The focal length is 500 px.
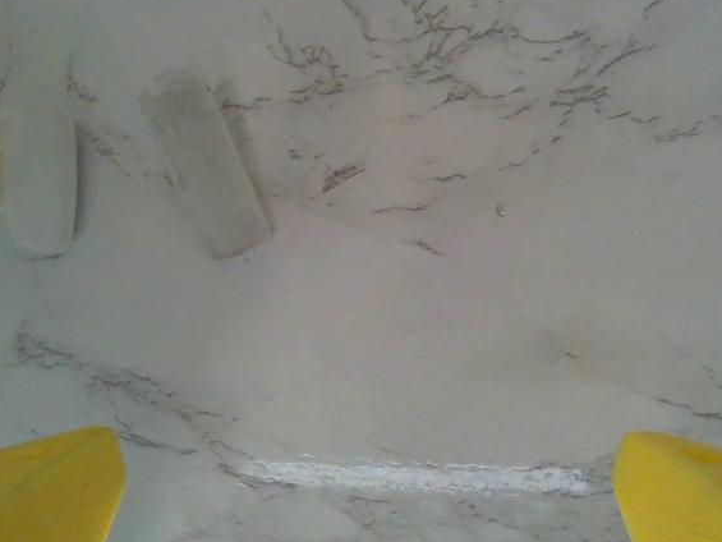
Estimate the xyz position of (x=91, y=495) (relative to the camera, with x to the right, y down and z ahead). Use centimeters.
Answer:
(-4.6, 3.8, 8.6)

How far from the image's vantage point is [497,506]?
0.16 metres

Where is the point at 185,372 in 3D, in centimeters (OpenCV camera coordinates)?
(-6.2, 3.6, 17.9)

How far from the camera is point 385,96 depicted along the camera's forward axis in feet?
0.49

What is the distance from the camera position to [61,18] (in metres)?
0.17

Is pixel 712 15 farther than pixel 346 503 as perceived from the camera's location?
No

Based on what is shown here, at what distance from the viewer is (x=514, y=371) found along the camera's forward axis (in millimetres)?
149

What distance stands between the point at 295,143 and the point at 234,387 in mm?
85

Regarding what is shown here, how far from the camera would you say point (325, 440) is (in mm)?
168

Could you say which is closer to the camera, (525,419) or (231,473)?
(525,419)

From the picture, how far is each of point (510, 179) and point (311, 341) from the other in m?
0.08

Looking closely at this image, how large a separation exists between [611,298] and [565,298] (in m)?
0.01

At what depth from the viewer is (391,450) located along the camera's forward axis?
6.39 inches

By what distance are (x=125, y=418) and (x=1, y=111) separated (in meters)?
0.12

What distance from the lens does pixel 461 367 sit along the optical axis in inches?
6.02

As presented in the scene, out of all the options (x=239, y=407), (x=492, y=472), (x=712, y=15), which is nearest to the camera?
(x=712, y=15)

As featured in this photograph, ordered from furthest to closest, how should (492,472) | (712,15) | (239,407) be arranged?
(239,407) → (492,472) → (712,15)

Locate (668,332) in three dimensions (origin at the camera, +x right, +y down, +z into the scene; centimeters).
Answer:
(8.5, 1.7, 13.7)

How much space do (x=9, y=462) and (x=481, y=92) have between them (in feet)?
0.44

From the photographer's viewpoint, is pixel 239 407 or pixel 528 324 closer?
pixel 528 324

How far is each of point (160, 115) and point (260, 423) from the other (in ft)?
0.35

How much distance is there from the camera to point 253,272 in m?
0.17

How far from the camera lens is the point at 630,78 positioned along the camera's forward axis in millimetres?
131
